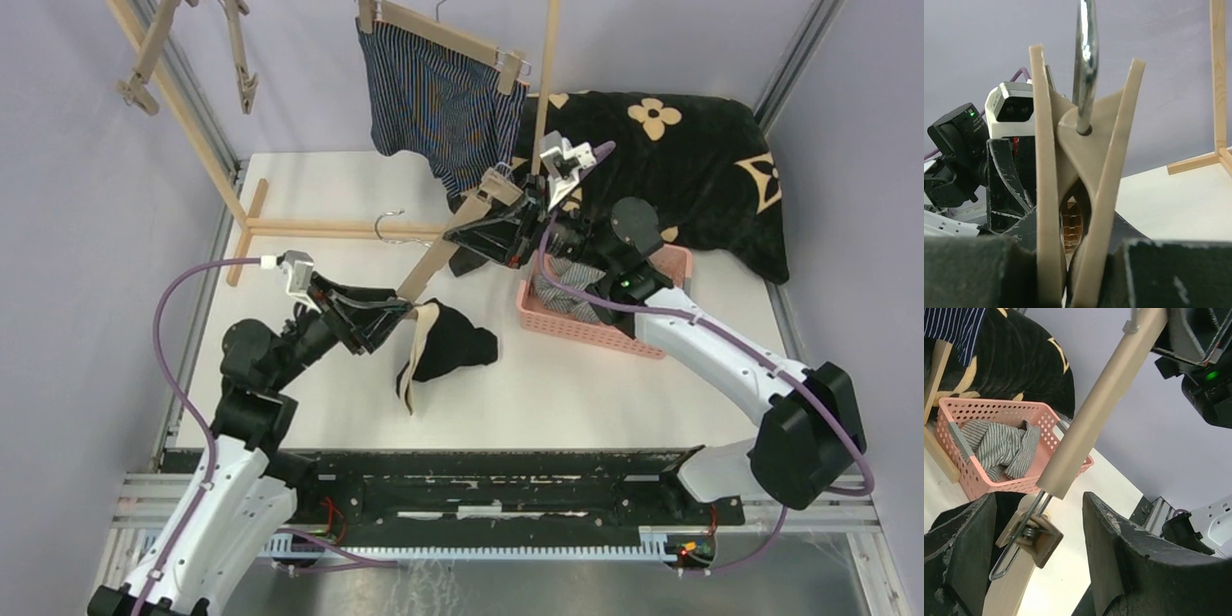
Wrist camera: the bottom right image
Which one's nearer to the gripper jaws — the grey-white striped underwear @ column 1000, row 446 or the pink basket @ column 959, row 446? pink basket
